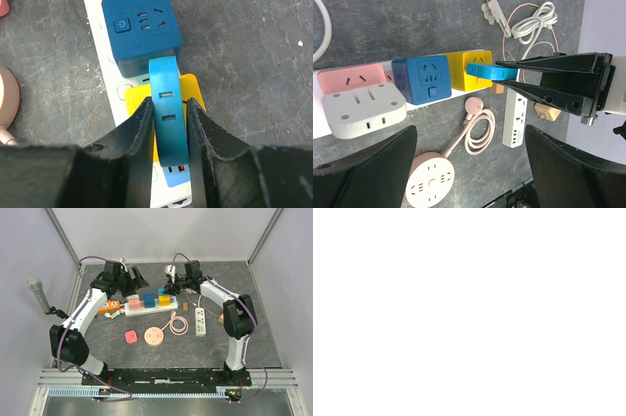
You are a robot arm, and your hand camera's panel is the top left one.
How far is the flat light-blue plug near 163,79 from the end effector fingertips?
2.0 centimetres

